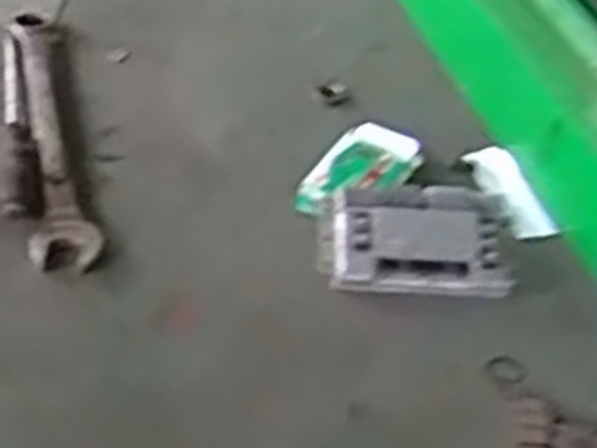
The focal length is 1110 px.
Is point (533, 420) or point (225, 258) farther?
point (225, 258)

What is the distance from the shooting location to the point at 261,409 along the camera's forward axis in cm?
87.8

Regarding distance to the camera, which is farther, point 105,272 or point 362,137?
point 362,137

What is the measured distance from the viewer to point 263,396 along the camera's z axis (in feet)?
2.910

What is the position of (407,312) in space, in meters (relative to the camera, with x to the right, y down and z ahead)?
(0.092, 0.075, 0.947)

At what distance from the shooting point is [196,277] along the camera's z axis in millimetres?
980

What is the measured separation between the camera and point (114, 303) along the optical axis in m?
0.949

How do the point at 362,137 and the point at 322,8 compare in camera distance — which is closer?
the point at 362,137

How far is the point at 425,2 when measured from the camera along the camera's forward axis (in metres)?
1.290

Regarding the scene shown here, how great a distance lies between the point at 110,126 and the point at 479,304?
42.5 cm

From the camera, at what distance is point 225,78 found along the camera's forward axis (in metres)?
1.183

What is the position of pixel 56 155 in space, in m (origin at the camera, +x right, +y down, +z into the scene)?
(-0.231, -0.065, 1.054)

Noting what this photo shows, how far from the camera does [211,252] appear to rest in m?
0.998

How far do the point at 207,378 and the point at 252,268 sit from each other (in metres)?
0.125

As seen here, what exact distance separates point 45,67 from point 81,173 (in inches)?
6.58

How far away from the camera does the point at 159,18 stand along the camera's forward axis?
1.268 meters

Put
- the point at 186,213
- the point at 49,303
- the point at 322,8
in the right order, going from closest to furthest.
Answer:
the point at 49,303
the point at 186,213
the point at 322,8

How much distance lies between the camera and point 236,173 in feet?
3.480

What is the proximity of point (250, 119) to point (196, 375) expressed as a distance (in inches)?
12.52

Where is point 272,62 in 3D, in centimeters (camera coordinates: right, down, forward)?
(-2.9, -17.8, 121.5)

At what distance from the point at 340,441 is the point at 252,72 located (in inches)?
18.67

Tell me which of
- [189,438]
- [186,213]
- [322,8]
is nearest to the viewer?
[189,438]

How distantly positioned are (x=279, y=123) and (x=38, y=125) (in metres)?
0.239
